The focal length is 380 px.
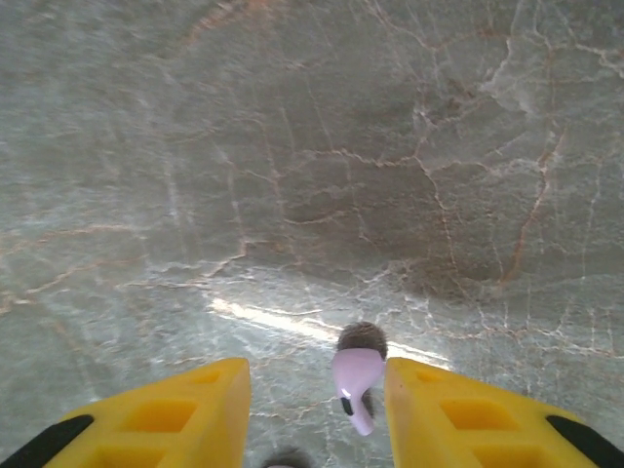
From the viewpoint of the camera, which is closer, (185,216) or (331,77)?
(331,77)

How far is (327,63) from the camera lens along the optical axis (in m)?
0.10

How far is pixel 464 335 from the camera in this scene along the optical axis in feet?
0.37

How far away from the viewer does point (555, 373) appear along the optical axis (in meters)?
0.11

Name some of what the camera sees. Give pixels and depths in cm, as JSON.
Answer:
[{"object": "lilac earbud", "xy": [356, 385], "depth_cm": 11.4}, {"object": "grey table", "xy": [293, 146], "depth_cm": 10.9}]

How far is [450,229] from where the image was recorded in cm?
10.6

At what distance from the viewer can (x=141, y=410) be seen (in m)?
0.07

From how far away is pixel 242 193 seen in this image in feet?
0.38

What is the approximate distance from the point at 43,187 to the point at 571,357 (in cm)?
17.8

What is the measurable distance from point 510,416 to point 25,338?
6.94 inches

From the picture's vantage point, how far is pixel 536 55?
9.1 centimetres

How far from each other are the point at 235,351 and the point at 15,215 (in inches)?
3.74

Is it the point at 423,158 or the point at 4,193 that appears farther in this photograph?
the point at 4,193

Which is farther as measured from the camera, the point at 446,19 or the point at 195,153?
the point at 195,153

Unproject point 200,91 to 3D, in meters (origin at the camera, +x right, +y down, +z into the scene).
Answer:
(-0.034, -0.041, 0.111)

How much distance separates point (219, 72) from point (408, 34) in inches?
2.06

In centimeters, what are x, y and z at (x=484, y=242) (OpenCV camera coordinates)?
(4.6, 0.3, 10.5)

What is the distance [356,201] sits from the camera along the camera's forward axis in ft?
0.36
